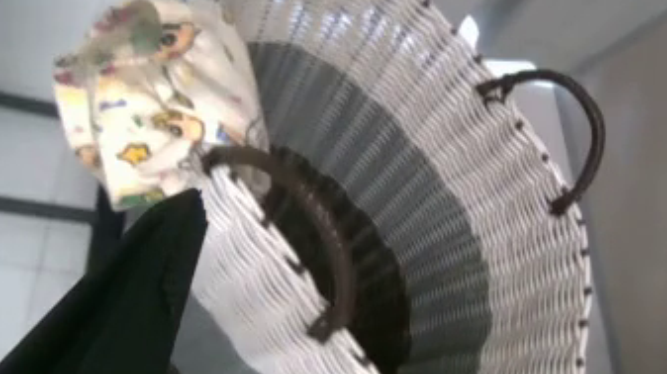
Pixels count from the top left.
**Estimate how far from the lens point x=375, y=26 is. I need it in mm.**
663

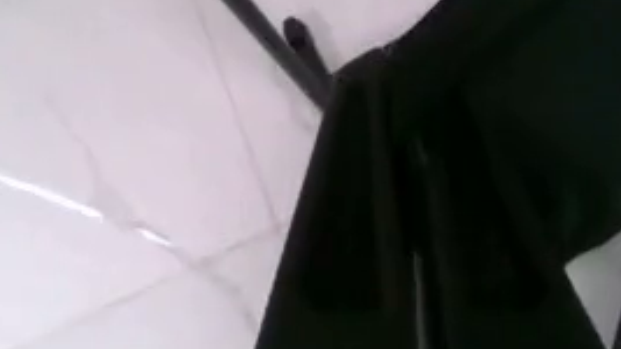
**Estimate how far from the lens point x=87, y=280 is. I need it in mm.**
1179

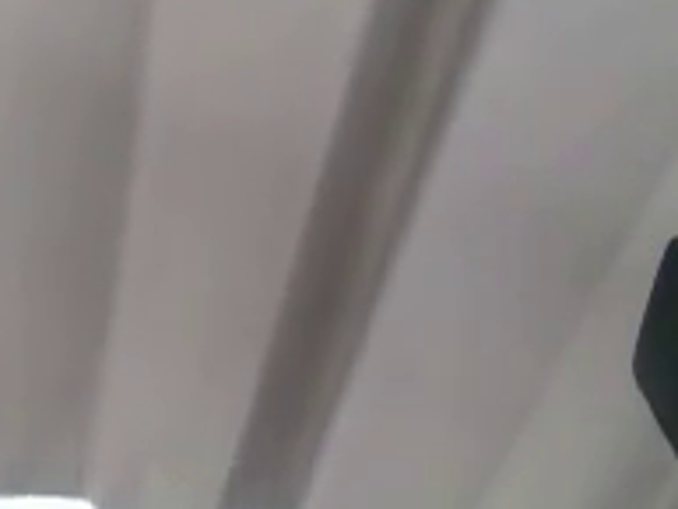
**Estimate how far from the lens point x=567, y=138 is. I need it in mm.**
842

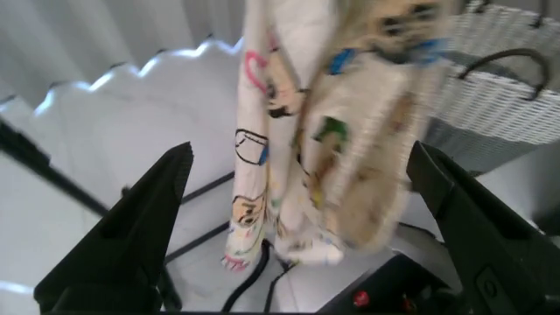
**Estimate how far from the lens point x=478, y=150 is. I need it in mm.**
695

